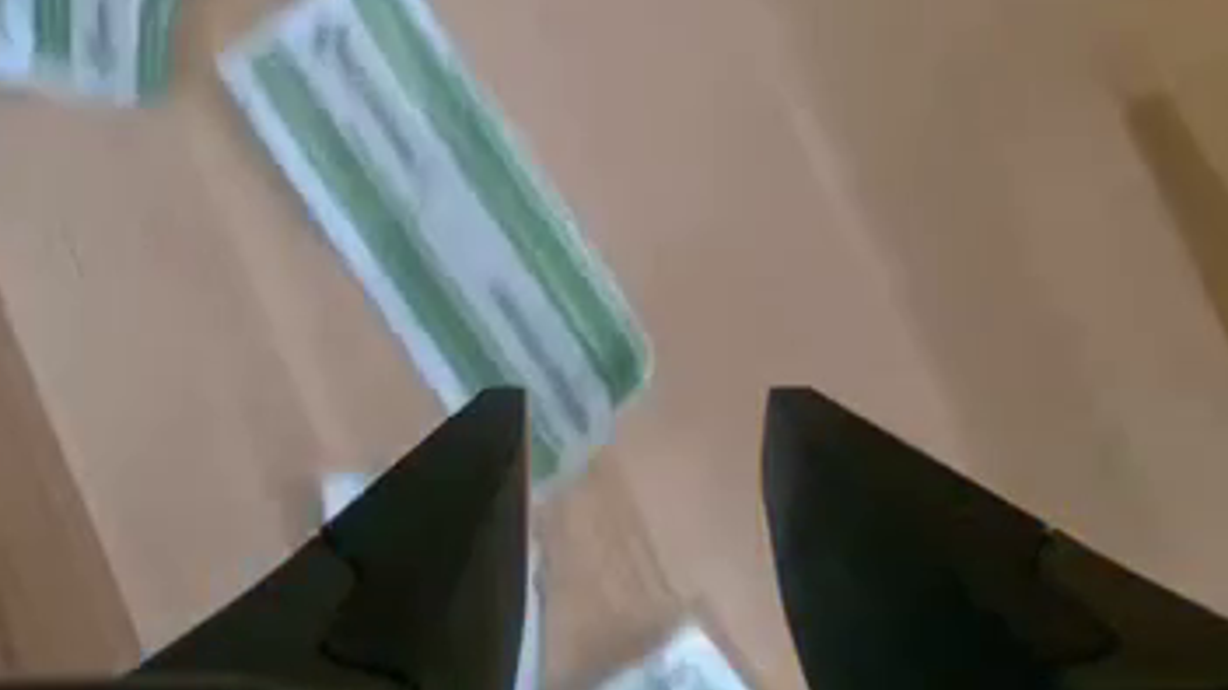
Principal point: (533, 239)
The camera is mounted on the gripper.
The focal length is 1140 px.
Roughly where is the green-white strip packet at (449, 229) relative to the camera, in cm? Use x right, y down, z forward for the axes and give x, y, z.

(-1.7, -0.1, 18.2)

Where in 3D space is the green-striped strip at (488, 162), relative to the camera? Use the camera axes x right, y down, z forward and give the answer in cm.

(-1.0, -1.2, 18.1)

